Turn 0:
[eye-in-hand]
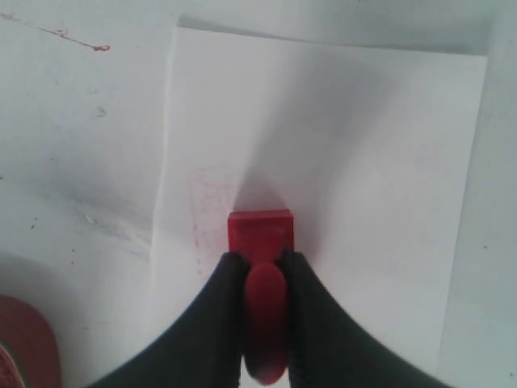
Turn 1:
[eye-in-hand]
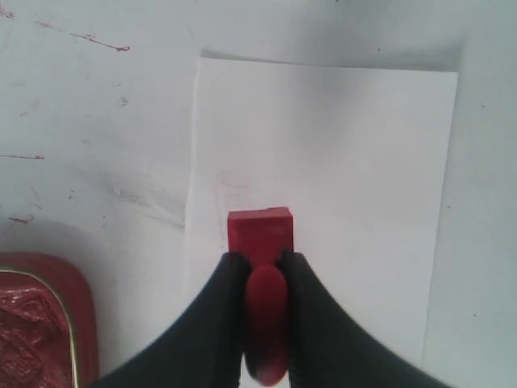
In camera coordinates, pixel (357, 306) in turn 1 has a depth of 17.5 cm.
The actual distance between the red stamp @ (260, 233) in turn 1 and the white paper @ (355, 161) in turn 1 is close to 7.2 cm.
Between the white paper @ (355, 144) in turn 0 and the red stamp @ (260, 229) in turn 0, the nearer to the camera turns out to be the red stamp.
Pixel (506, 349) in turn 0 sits 14.4 cm from the camera.
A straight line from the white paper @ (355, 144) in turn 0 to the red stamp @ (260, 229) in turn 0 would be 4.8 cm long.
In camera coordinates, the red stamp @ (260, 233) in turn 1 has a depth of 11.6 cm.
